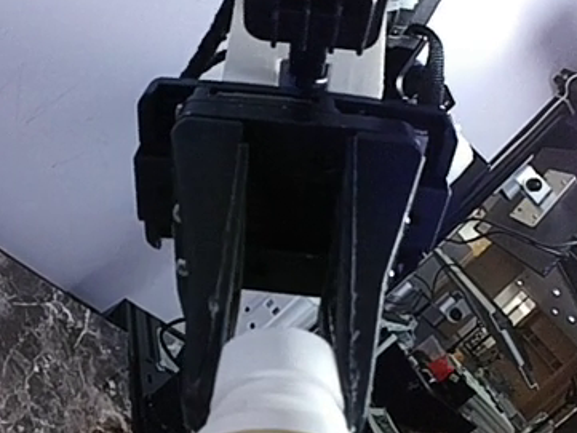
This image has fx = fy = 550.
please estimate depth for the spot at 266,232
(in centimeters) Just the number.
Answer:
17.8
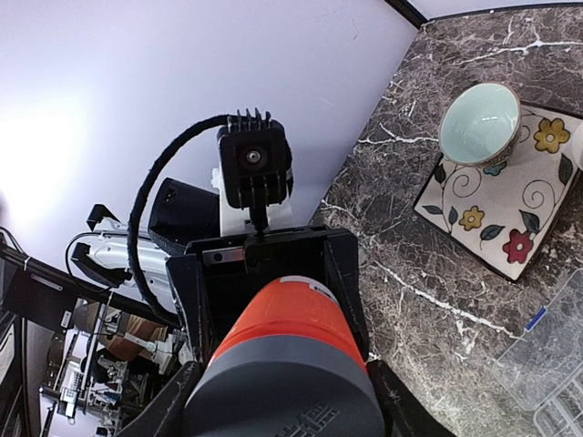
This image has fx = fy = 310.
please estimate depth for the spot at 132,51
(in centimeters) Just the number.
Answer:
53.9
